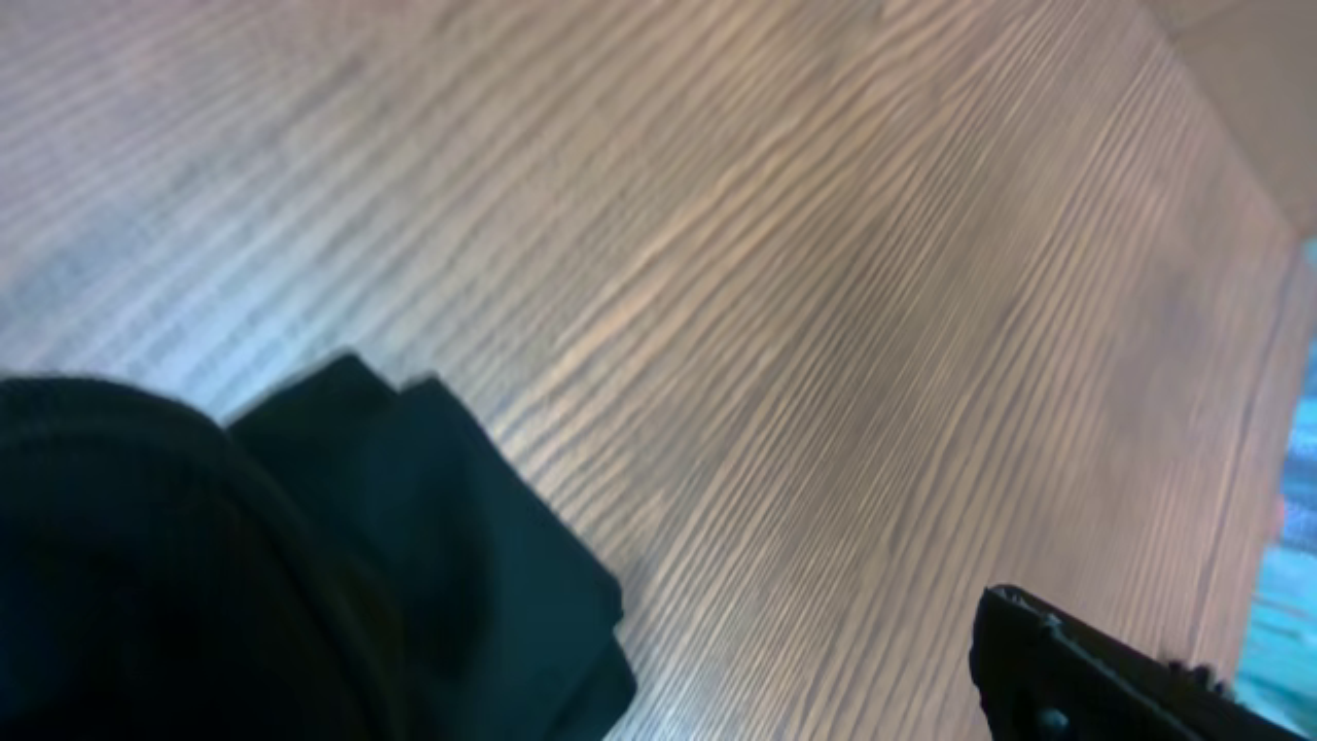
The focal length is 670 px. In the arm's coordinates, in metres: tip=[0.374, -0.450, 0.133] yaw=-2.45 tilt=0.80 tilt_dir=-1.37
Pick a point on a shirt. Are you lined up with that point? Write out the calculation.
Shirt: pixel (443, 544)
Spot straight below the gripper: (484, 566)
Offset right in the picture ≈ -0.012 m
Offset up in the picture ≈ 0.006 m
Picture right, in the arm's axes = (cos(yaw), sin(yaw)) = (cos(-2.45), sin(-2.45)) = (-0.770, -0.638)
Picture up, in the arm's axes = (-sin(yaw), cos(yaw)) = (0.638, -0.770)
Move = offset right × picture right + offset up × picture up = -0.012 × (-0.770, -0.638) + 0.006 × (0.638, -0.770) = (0.013, 0.003) m
New position = tip + move = (0.374, -0.450) + (0.013, 0.003) = (0.387, -0.447) m
Distance to move = √(0.013² + 0.003²) = 0.013 m
Lined up (within 0.02 m)? 0.013 < 0.02, so yes
